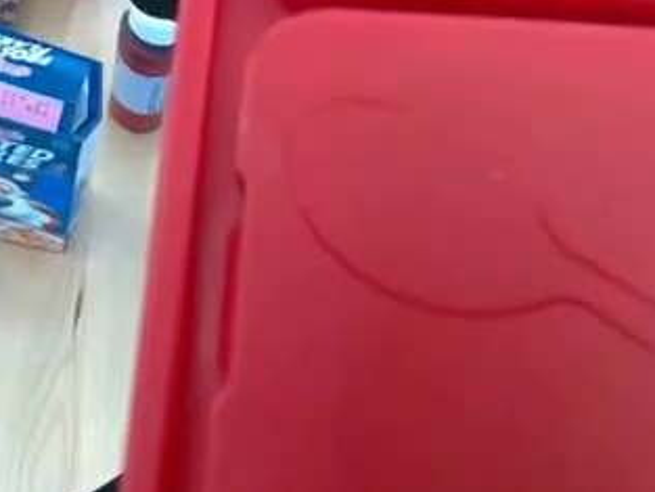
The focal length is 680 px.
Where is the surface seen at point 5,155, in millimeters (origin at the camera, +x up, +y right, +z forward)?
(38, -136, 298)

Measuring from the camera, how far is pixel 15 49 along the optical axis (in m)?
0.28

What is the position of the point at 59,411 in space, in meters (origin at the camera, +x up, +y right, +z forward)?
(-0.085, -0.136, 0.350)

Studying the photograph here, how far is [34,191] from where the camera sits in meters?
0.32

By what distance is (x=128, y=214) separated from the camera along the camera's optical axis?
15.95 inches

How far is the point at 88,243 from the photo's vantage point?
0.39m

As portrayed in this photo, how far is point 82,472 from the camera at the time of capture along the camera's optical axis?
34.2 cm

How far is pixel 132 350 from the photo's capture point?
1.228 ft

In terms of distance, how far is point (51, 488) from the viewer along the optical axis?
334mm

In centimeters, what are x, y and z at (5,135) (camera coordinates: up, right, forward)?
(4.4, -13.0, 28.5)

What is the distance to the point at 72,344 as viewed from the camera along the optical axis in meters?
0.36

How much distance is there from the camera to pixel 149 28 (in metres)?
0.35
